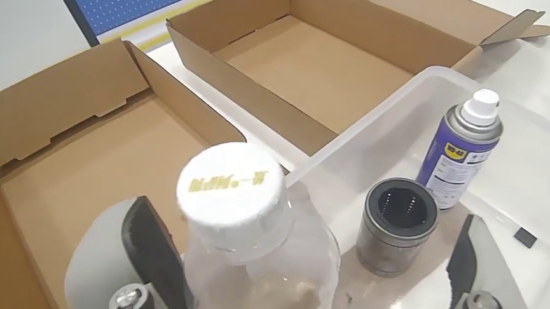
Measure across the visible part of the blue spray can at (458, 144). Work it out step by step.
Real span ~ 4.2 cm
Endpoints: (436, 130), (485, 162)
Span in the image = sqrt((485 - 436)**2 + (162 - 130)**2) = 59 px
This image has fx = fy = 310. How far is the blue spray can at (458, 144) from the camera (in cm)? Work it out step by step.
Distance from the camera = focal length * real span / span in the image = 310 * 4.2 / 59 = 22.1 cm
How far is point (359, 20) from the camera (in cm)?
41.9
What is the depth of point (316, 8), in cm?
45.7
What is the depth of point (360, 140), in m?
0.231
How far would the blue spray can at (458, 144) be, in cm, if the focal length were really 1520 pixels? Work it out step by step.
Distance from the camera = focal length * real span / span in the image = 1520 * 4.2 / 59 = 108.2 cm
